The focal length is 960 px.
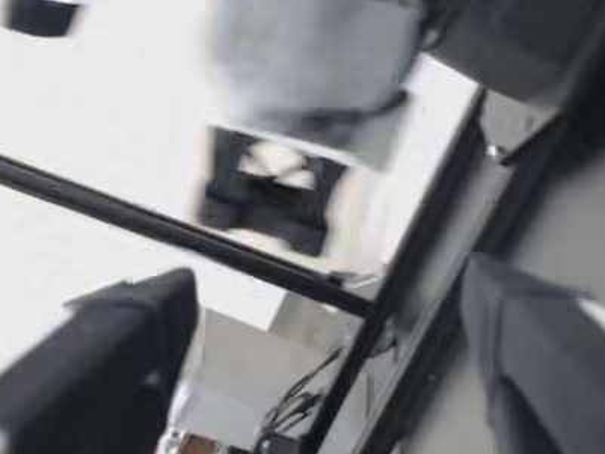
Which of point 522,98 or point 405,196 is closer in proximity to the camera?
point 522,98

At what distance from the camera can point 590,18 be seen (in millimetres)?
561

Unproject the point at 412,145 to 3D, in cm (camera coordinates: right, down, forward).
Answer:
(10.6, -7.8, 93.6)

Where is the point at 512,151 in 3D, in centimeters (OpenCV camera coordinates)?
(13.2, -4.7, 61.2)

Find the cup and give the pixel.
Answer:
(302, 27)

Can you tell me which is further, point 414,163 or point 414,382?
point 414,163

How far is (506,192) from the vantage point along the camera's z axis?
63.8cm

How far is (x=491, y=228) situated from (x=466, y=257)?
2.6 cm

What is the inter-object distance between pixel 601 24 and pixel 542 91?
2.46 inches

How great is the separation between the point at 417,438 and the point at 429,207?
23.7cm

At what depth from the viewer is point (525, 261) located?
0.595 m

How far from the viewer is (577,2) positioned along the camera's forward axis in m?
0.564

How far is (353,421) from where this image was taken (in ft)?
2.914

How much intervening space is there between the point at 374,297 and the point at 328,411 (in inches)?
5.42

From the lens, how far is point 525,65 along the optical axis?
23.15 inches

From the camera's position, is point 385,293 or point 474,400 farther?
point 385,293

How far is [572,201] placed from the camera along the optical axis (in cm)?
56.0

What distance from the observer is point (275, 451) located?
3.027 ft
